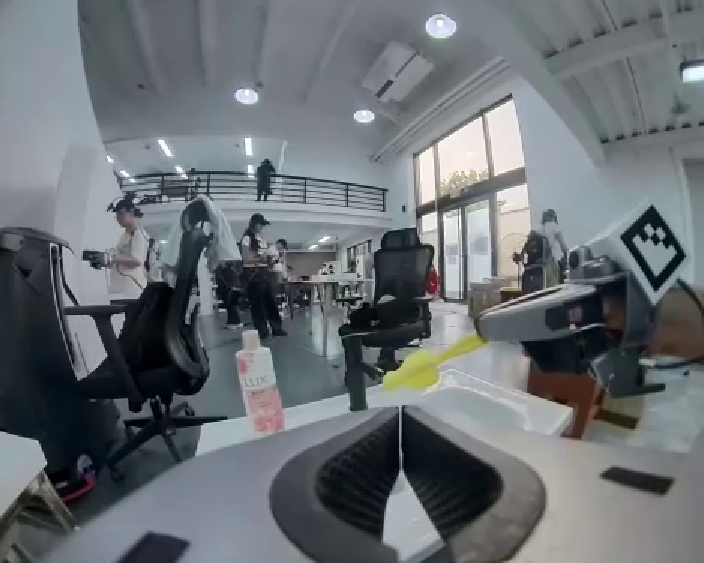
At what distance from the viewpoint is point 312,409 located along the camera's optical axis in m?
0.483

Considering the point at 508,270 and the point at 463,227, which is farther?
the point at 463,227

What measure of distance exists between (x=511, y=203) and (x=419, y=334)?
378.5 cm

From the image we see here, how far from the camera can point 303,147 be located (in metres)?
5.635

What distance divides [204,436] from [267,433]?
0.480ft

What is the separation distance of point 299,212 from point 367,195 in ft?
6.751

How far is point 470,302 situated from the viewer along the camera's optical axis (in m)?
3.603

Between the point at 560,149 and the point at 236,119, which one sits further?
the point at 236,119

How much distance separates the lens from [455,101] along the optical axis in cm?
360.3

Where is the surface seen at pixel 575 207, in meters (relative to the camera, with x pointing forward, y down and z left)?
(2.153, -1.120, -3.104)

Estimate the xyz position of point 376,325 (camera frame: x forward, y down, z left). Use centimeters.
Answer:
(149.2, 29.5, -15.8)

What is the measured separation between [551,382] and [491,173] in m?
4.328

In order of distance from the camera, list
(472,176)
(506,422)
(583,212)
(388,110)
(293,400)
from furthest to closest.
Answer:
1. (388,110)
2. (472,176)
3. (583,212)
4. (293,400)
5. (506,422)

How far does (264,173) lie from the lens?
555.3 cm

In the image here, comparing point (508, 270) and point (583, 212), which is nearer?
point (583, 212)

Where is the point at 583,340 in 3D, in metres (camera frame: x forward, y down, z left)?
(0.129, 0.051, -0.200)

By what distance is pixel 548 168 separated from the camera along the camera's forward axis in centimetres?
244.9

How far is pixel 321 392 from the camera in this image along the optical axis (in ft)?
4.958

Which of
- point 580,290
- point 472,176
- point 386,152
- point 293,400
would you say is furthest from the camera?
point 386,152

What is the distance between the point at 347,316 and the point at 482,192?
4.214 metres

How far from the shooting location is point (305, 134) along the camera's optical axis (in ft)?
17.905

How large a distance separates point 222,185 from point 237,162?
2.266ft

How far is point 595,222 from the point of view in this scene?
1.916 metres
